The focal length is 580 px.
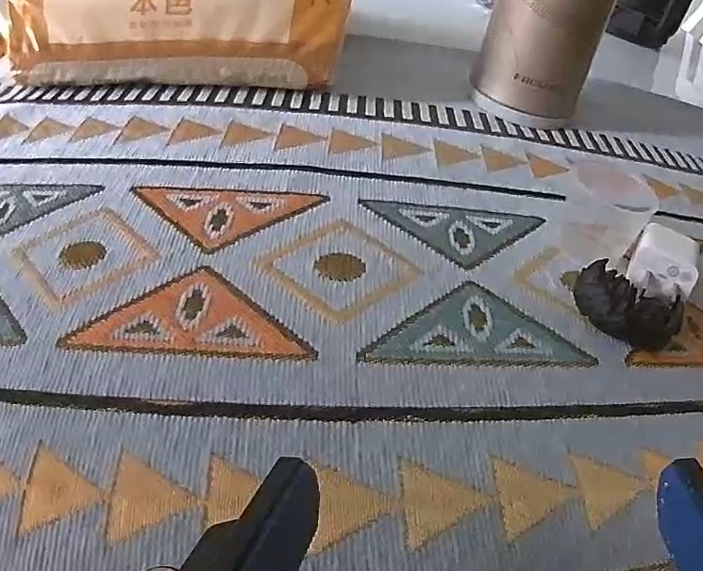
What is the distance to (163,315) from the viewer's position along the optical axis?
18.8cm

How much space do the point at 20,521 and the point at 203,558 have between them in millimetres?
83

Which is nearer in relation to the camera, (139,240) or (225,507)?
(225,507)

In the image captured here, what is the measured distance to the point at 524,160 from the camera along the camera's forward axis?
0.299 metres

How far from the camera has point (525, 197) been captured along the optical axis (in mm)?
270

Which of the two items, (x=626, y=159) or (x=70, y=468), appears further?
(x=626, y=159)

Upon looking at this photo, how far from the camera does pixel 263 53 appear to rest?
290mm

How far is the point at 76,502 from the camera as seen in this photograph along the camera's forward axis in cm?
13.6

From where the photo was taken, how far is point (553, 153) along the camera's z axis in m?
0.311

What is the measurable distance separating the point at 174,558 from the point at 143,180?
16.4 centimetres

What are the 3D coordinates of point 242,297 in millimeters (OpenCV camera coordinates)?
(-38, 4, 198)

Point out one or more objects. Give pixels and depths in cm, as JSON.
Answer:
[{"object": "tissue pack", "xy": [178, 7], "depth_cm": 26.5}]

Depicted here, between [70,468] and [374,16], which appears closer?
[70,468]

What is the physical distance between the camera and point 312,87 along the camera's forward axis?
31.6 cm

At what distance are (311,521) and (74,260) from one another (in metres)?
0.144

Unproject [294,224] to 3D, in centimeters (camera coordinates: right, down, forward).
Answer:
(-2.3, -2.4, 23.1)

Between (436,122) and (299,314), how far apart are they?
0.555 ft

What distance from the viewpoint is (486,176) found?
0.279 meters
